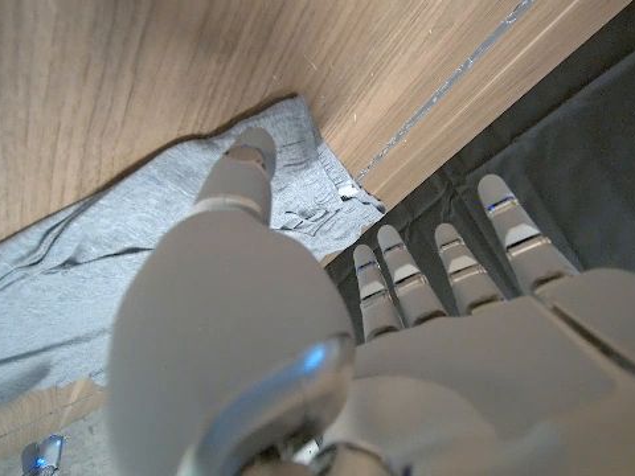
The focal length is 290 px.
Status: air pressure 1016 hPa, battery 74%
(1) Which is closer: the grey cloth at pixel (122, 265), the spot at pixel (49, 329)?
Solution: The grey cloth at pixel (122, 265).
(2) Find the depth of the spot at pixel (61, 332). Roughly is fine.
Solution: 322 mm.
(3) Can you estimate how far the spot at pixel (61, 332) is from the spot at pixel (49, 329)? Roughly is fine.
Solution: 19 mm.
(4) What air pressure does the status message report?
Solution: 1016 hPa
(5) Could you work out the distance between the grey cloth at pixel (122, 265) and the spot at pixel (507, 58)? Roughly is fine.
Solution: 442 mm.
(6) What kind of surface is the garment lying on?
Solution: It is lying on a light brown surface with a wood-grain look.
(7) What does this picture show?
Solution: A close-up view of a grey robot hand with its thumb over a piece of light grey clothing on a wood-grain surface, with dark fabric beyond the edge.
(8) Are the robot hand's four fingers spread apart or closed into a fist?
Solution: Spread apart
